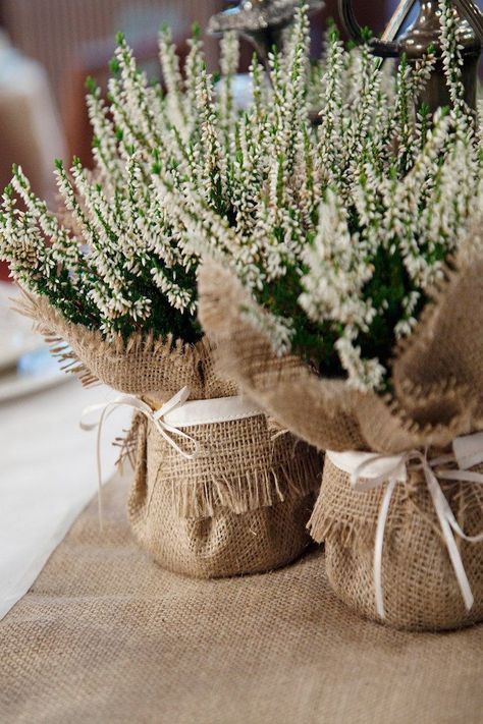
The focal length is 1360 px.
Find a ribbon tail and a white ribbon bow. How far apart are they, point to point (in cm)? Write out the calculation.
Ribbon tail: pixel (381, 547), depth ≈ 69.5 cm
White ribbon bow: pixel (170, 420), depth ≈ 77.8 cm
Difference across the image ≈ 12.8 cm
Depth difference = 77.8 - 69.5 = 8.3 cm
Distance = √(difference across the image² + depth difference²) = √(12.8² + 8.3²) = 15.3 cm
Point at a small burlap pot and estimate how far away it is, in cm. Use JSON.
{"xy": [208, 486], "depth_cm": 77.5}
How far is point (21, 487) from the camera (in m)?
0.94
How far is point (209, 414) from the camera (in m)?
0.77
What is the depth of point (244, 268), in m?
0.67
